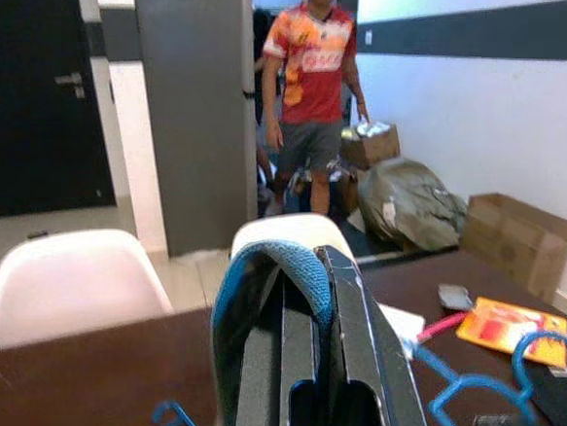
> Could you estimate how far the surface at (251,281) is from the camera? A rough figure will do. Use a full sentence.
The range from the camera to the surface at (251,281) is 10 cm.
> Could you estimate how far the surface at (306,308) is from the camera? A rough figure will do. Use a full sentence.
The range from the camera to the surface at (306,308) is 8 cm.
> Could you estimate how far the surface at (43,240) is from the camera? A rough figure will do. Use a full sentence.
The range from the camera to the surface at (43,240) is 79 cm.
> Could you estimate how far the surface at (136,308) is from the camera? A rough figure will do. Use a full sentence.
The range from the camera to the surface at (136,308) is 79 cm.
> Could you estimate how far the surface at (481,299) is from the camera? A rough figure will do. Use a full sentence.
The range from the camera to the surface at (481,299) is 74 cm.
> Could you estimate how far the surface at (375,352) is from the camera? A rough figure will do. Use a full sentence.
The range from the camera to the surface at (375,352) is 7 cm.
